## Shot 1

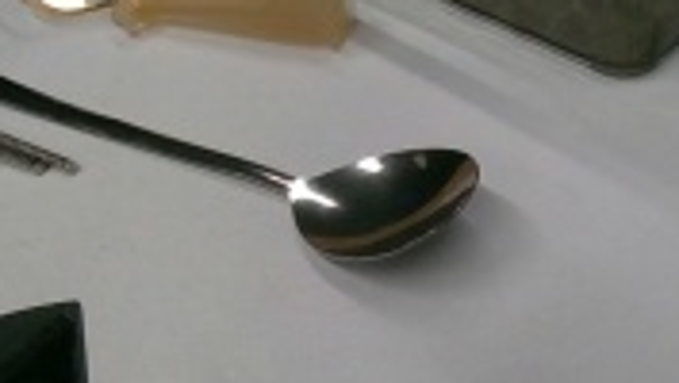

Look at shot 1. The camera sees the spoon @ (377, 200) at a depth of 18.6 centimetres.
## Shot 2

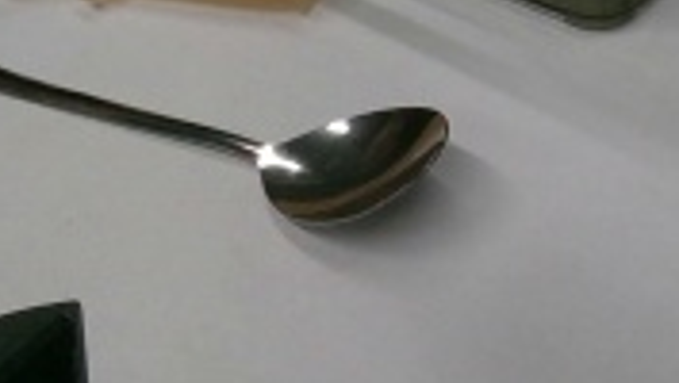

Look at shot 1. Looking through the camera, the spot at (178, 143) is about 23.1 centimetres away.
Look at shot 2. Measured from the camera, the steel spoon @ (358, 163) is 18.1 centimetres away.
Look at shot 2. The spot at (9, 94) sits 24.9 centimetres from the camera.
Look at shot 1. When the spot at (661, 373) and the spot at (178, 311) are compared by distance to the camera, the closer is the spot at (661, 373).
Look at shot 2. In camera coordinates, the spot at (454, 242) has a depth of 17.5 centimetres.
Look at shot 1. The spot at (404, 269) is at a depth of 18.6 centimetres.
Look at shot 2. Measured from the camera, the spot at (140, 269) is 18.7 centimetres away.
